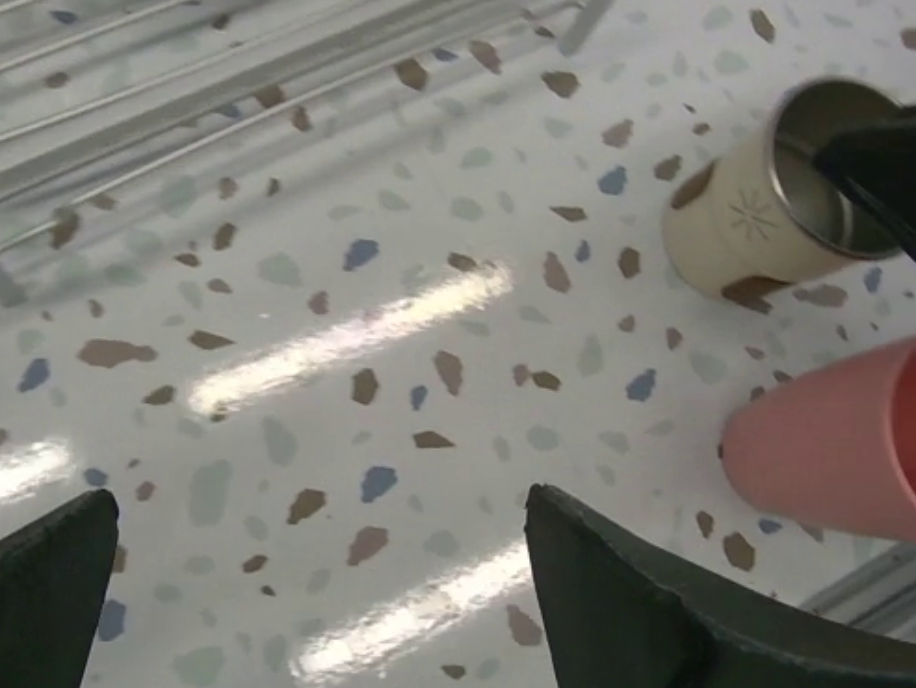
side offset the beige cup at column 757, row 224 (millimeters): right 169
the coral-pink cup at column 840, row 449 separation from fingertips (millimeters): 212
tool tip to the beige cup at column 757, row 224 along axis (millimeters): 159
